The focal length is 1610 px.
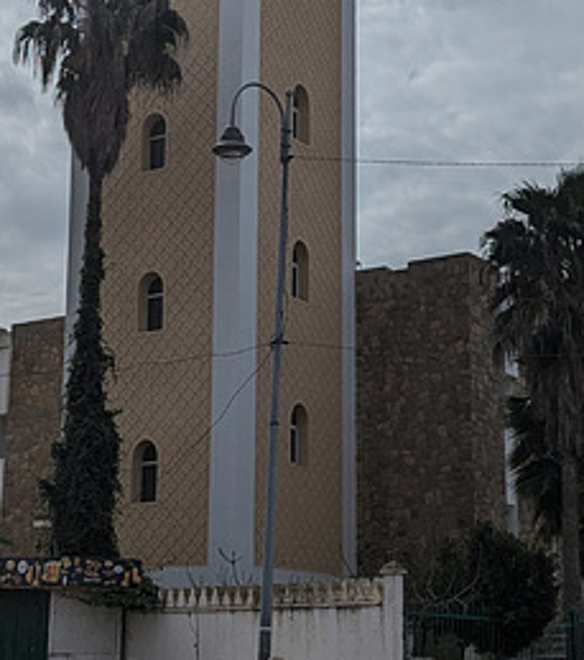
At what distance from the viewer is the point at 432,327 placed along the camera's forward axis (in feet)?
135

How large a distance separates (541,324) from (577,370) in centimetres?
113

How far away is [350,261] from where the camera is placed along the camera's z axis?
39199mm

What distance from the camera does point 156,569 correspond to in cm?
3496

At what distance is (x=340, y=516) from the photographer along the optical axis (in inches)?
1489

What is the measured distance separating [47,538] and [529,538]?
36.5 ft

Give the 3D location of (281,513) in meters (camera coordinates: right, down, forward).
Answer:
(-0.24, 3.92, 35.52)

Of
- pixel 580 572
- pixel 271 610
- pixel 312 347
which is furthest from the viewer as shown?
pixel 312 347

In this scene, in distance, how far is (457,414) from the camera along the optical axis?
40.1 metres

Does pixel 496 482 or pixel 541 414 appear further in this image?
pixel 496 482

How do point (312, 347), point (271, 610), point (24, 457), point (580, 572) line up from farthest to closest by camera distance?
point (24, 457), point (312, 347), point (580, 572), point (271, 610)

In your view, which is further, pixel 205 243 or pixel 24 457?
pixel 24 457

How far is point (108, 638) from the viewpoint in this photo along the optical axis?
93.0 feet

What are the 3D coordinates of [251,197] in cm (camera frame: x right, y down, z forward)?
(-89, -291, 3536)

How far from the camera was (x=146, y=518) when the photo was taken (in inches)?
1410

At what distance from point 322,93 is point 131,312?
701 centimetres

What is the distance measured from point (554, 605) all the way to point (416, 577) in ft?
12.8

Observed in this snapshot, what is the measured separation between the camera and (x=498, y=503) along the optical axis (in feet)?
134

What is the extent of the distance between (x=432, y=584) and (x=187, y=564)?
16.8ft

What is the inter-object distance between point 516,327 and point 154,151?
10.1m

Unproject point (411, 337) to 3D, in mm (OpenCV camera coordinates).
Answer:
(3018, 168, 41247)

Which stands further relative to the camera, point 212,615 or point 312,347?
point 312,347

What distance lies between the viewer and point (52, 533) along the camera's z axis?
33029 mm
